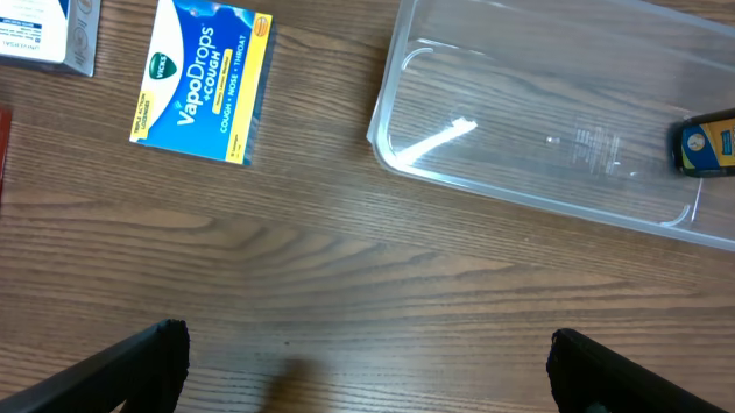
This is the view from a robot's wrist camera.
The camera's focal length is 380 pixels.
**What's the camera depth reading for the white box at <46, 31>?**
I'd estimate 25.2 cm.

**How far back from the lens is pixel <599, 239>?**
Looks like 33.4 cm.

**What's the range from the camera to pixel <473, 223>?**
The depth is 32.2 cm.

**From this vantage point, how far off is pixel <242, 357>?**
30.4 cm or so.

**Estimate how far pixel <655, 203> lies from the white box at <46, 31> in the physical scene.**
~49.7 cm

